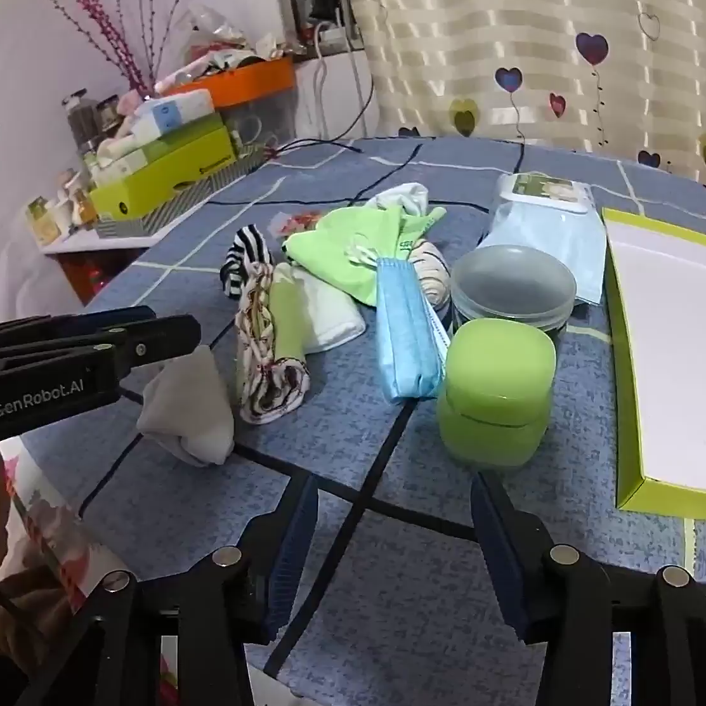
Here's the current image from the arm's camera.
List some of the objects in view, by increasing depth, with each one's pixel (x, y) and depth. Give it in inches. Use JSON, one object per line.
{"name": "green plastic jar", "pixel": [493, 405], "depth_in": 6.0}
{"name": "white cloth", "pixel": [186, 410], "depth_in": 7.3}
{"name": "gray plastic bowl", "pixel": [528, 285], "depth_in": 7.7}
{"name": "blue face mask", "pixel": [411, 356], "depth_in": 8.0}
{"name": "patterned rolled cloth", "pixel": [274, 380], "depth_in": 8.2}
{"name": "wet wipes pack", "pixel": [559, 217], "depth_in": 9.0}
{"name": "green cloth", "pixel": [287, 303], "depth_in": 9.4}
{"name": "patterned rolled cloth", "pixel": [431, 269], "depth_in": 9.8}
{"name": "white cloth", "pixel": [335, 320], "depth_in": 10.2}
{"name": "green cloth", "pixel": [323, 251], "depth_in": 10.5}
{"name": "black white striped cloth", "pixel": [248, 247], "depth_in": 11.1}
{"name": "white cloth", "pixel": [412, 197], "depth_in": 12.6}
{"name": "yellow-green box", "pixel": [141, 192], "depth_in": 19.8}
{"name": "orange plastic container", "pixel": [248, 83], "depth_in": 22.4}

